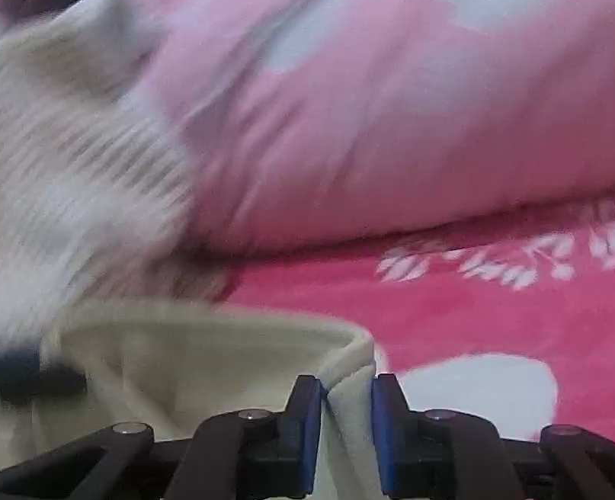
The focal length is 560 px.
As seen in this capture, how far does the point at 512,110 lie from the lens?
1.095 ft

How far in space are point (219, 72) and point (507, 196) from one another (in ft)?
0.739

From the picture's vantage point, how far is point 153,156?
15.79 inches

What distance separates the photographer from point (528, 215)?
1.287 ft

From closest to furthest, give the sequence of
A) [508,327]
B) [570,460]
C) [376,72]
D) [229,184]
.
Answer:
[570,460]
[508,327]
[376,72]
[229,184]

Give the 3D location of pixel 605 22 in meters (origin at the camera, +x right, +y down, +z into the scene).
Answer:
(0.181, -0.141, 0.296)

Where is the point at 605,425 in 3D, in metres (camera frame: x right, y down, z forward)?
(0.136, 0.081, 0.227)

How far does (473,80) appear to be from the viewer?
0.334 metres

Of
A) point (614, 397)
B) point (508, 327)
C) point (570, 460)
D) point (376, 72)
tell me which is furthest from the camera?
point (376, 72)

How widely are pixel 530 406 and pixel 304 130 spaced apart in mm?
235

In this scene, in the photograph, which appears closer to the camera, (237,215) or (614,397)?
(614,397)

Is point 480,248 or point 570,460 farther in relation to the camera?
point 480,248

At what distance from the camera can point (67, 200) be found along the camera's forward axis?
0.371 metres

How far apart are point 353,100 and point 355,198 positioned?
0.225ft

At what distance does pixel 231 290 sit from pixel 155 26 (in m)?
0.223

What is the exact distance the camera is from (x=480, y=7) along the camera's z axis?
1.077ft

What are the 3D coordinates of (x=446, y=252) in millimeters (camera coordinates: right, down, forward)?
(95, 2, 387)

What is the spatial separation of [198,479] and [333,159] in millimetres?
329

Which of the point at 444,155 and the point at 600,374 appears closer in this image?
the point at 600,374

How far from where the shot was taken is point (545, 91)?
32.3cm

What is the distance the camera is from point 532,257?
35.3cm

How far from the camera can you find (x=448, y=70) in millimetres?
338

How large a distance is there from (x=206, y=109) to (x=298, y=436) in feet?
1.146
